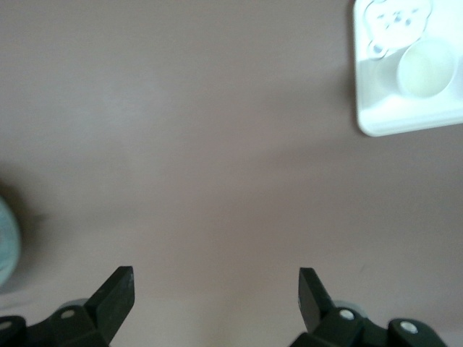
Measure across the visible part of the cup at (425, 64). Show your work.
True size ≈ 7.4 cm
Opposite edges: (425, 40), (425, 97)
Size in the image = 97 − 40 = 57 px
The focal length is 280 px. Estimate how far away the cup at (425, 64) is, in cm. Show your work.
Depth = focal length × true size / size in the image = 280 × 7.4 / 57 = 36.4 cm
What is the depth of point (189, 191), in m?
0.480
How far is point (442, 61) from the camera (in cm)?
36.4
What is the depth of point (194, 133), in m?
0.454
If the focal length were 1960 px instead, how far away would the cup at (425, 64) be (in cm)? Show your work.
Depth = focal length × true size / size in the image = 1960 × 7.4 / 57 = 254.5 cm
